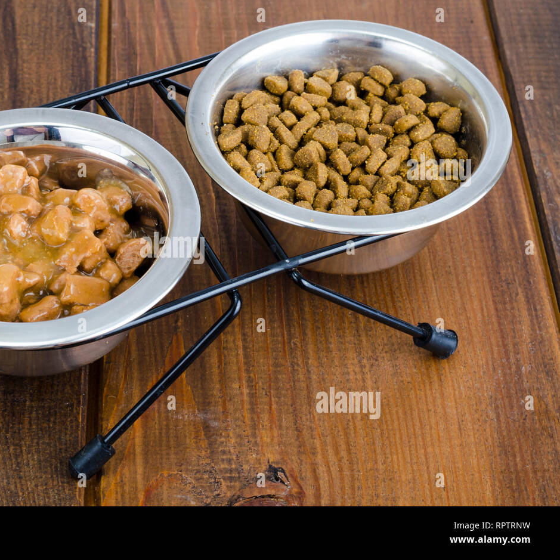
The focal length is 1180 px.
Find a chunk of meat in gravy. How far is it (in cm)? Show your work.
Position in the image: (84, 290)
Edge pixels: (62, 290), (110, 291)
Apparent size = sqrt((110 - 62)**2 + (291 - 290)**2) = 48 px
Real size ~ 2.3 cm
Distance = focal length * real size / apparent size = 1180 * 2.3 / 48 = 56.5 cm
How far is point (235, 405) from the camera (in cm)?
61.2
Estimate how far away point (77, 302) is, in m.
0.560
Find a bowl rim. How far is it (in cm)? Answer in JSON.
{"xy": [29, 331], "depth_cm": 52.6}
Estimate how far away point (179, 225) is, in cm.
56.2
